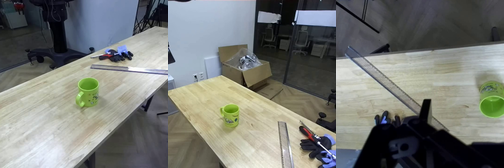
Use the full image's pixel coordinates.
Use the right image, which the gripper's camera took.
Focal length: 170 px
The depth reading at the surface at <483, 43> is 51.1cm.
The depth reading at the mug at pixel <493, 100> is 57.3cm.
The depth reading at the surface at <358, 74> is 72.0cm.
